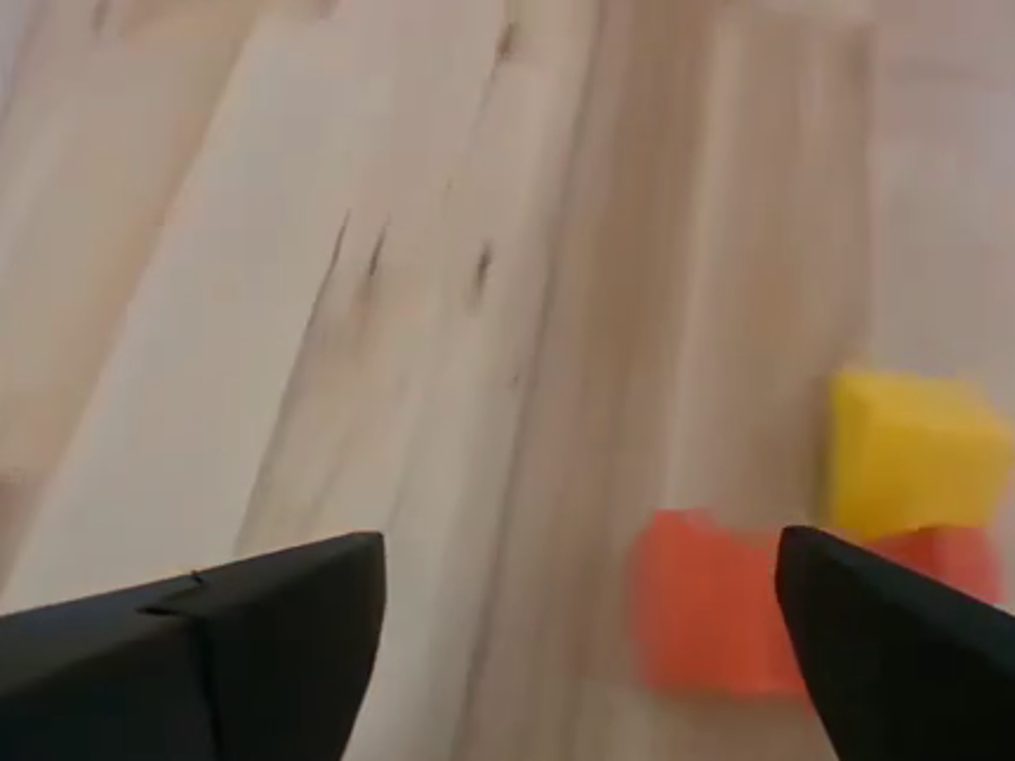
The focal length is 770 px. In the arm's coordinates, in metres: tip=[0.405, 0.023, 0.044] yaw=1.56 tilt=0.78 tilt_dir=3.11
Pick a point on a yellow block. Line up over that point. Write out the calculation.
Yellow block: pixel (910, 448)
Going straight down, the gripper lands at: (558, 627)
Error right in the image: about 0.072 m
Error up in the image: about 0.033 m
Image right, in the arm's axes = (cos(yaw), sin(yaw)) = (cos(1.56), sin(1.56)) = (0.011, 1.000)
Image up, in the arm's axes = (-sin(yaw), cos(yaw)) = (-1.000, 0.011)
Move = error right * image right + error up * image up = 0.072 * (0.011, 1.000) + 0.033 * (-1.000, 0.011) = (-0.032, 0.072) m
New position = tip + move = (0.405, 0.023) + (-0.032, 0.072) = (0.373, 0.095) m
Distance to move = sqrt((-0.032)^2 + 0.072^2) = 0.079 m
Lined up before moving (within 0.02 m)? 0.079 >= 0.02, so no
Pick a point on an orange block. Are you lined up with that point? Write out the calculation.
Orange block: pixel (714, 604)
Going straight down, the gripper lands at: (558, 627)
Error right in the image: about 0.030 m
Error up in the image: about 0.002 m
Image right, in the arm's axes = (cos(yaw), sin(yaw)) = (cos(1.56), sin(1.56)) = (0.011, 1.000)
Image up, in the arm's axes = (-sin(yaw), cos(yaw)) = (-1.000, 0.011)
Move = error right * image right + error up * image up = 0.030 * (0.011, 1.000) + 0.002 * (-1.000, 0.011) = (-0.002, 0.030) m
New position = tip + move = (0.405, 0.023) + (-0.002, 0.030) = (0.403, 0.053) m
Distance to move = sqrt((-0.002)^2 + 0.030^2) = 0.030 m
Lined up (within 0.02 m)? 0.030 >= 0.02, so no
